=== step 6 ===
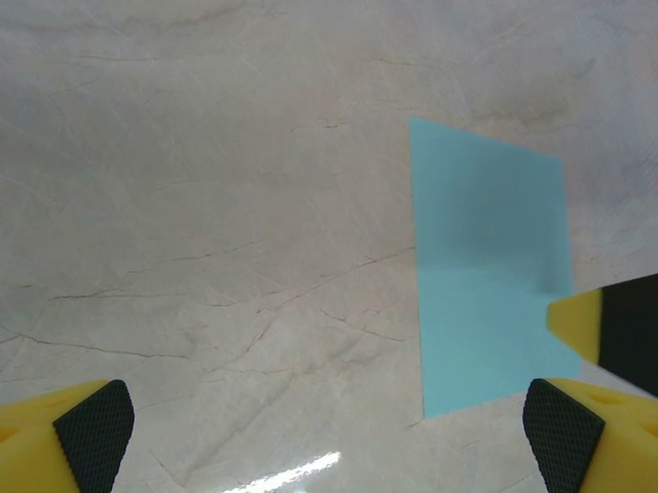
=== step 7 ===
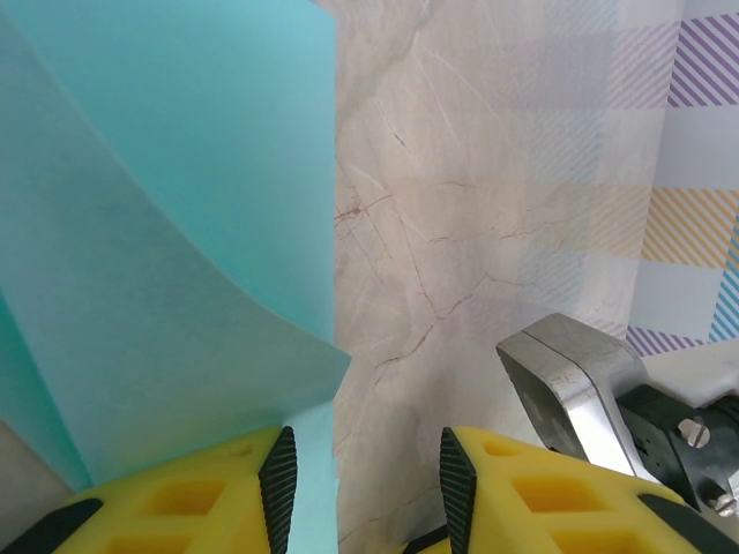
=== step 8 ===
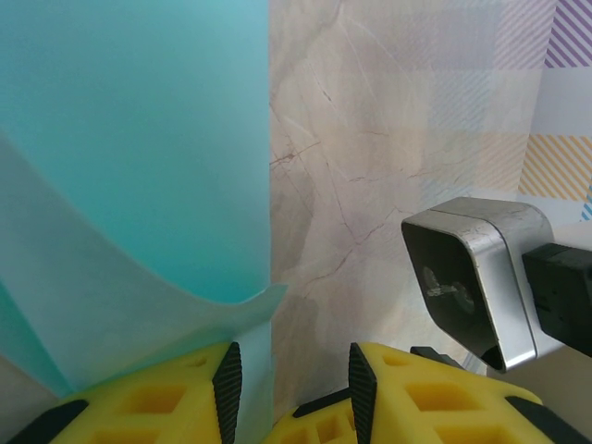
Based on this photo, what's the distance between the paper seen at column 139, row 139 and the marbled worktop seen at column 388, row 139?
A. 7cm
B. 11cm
B

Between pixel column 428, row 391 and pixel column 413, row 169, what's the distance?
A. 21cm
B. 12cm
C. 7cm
B

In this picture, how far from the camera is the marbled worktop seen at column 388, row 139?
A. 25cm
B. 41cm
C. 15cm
C

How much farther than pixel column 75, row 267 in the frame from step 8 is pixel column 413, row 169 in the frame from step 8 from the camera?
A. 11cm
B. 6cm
A

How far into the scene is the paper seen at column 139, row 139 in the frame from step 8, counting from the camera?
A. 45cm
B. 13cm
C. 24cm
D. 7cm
D

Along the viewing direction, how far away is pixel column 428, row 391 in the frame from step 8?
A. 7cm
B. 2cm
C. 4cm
A

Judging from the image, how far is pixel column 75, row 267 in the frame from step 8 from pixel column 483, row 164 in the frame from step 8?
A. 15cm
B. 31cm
B

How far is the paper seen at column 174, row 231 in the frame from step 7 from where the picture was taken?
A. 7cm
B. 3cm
A

